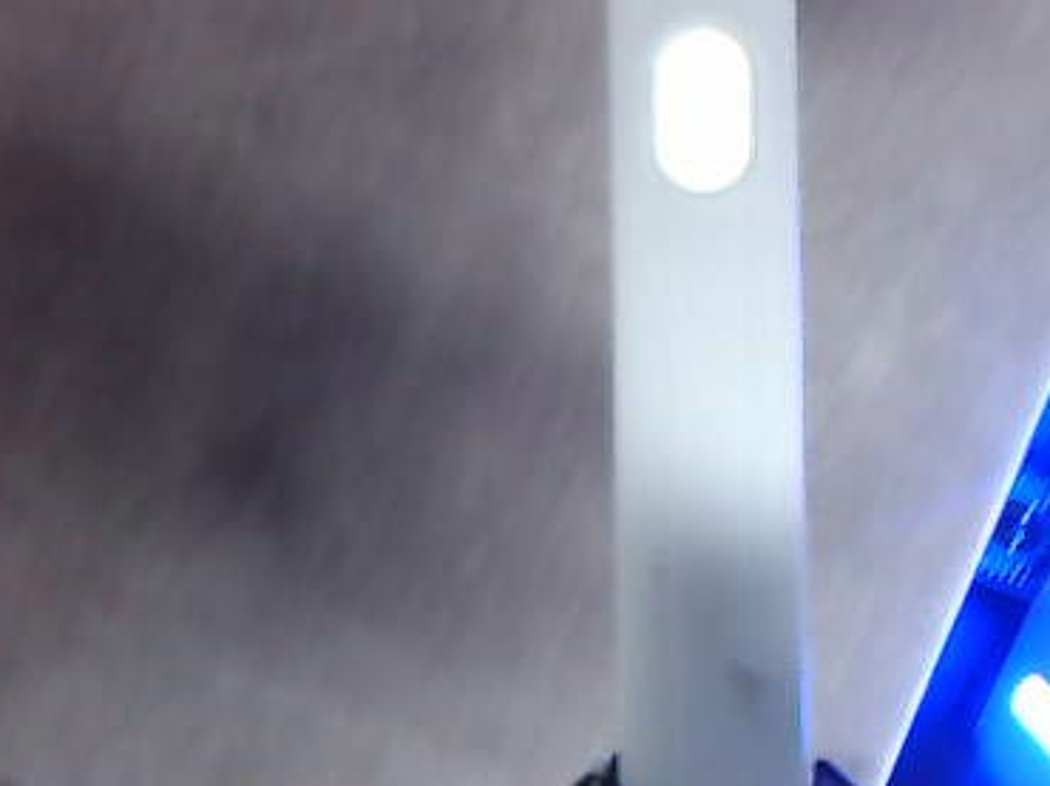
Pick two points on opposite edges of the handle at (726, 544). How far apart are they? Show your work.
Actual span ≈ 1.7 cm
Endpoints: (617, 545), (804, 544)
Span in pixels = √((804 - 617)² + (545 - 544)²) = 187 px
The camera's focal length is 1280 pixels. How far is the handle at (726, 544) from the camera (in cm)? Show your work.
Distance from the camera = focal length × actual span / span in pixels = 1280 × 1.7 / 187 = 11.6 cm
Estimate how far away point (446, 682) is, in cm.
24.5
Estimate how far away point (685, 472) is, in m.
0.11
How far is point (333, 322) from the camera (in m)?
0.24
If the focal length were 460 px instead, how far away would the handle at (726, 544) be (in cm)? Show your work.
Distance from the camera = focal length × actual span / span in pixels = 460 × 1.7 / 187 = 4.2 cm
